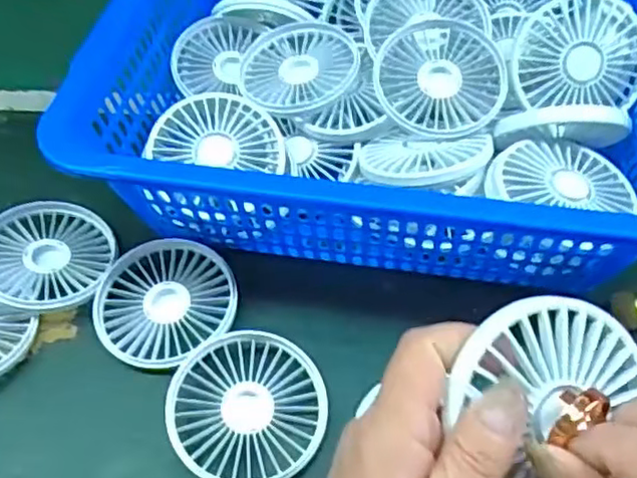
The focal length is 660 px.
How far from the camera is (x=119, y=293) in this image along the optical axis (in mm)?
427

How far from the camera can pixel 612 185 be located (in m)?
0.408

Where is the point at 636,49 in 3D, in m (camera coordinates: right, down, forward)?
(0.206, -0.122, 0.424)

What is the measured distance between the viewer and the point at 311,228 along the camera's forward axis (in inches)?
15.51

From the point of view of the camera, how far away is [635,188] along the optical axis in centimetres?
40.5

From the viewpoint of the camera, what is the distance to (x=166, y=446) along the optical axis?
0.363 meters

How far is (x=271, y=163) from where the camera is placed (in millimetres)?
431

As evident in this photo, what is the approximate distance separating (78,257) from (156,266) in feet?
0.180

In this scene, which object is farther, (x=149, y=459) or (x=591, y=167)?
(x=591, y=167)

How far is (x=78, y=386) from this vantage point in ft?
1.294

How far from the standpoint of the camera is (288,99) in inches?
18.28

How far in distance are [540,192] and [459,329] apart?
17.6 centimetres

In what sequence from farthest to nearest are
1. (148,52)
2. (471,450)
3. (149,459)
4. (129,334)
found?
(148,52) → (129,334) → (149,459) → (471,450)

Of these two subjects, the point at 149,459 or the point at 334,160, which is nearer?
the point at 149,459

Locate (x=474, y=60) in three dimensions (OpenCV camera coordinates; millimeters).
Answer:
(108, -123, 451)

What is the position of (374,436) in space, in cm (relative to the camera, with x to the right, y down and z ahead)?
(1.9, 6.5, 21.6)

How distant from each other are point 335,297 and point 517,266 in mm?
119

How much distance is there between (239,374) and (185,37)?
0.859ft

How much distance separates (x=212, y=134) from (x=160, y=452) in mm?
196

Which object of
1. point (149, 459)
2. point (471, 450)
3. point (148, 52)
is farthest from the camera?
point (148, 52)

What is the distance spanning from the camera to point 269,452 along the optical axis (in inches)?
14.32

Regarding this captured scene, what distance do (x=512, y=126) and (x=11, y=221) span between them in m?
0.343

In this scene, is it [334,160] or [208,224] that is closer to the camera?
[208,224]
